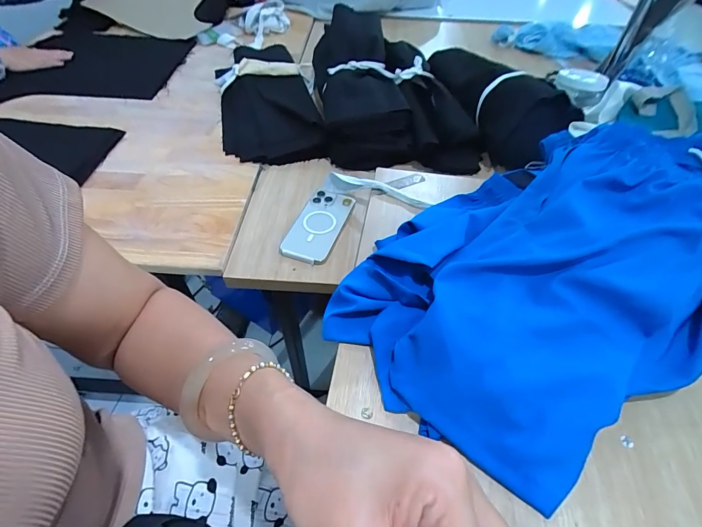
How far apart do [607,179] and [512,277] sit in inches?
7.60

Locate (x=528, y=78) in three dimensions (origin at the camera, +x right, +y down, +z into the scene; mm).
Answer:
(341, -355, 706)

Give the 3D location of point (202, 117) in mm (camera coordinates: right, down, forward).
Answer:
(-336, -329, 827)

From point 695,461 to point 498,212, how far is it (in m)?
0.324

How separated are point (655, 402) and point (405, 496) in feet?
1.289

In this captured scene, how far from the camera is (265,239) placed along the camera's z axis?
1.999ft

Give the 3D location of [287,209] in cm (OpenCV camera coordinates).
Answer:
(-11.4, -9.7, 65.9)

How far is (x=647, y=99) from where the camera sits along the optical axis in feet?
1.964

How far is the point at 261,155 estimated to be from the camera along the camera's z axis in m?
0.711

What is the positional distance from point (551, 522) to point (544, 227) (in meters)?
0.302

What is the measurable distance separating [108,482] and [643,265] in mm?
546

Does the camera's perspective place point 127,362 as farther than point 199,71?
No

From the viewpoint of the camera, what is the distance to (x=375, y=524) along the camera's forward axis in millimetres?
138

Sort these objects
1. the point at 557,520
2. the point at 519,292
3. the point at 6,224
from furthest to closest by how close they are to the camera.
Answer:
the point at 519,292 → the point at 557,520 → the point at 6,224

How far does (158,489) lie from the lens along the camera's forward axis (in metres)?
0.305

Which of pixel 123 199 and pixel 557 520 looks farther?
pixel 123 199

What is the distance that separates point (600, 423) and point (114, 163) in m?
0.847

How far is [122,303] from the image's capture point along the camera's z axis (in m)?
0.278

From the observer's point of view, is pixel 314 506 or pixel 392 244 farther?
pixel 392 244

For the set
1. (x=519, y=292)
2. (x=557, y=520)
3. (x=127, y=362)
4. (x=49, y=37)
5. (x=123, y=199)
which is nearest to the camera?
(x=127, y=362)

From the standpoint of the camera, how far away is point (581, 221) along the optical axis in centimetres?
43.5

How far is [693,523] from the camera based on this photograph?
321 mm

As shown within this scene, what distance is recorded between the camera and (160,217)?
61.2cm
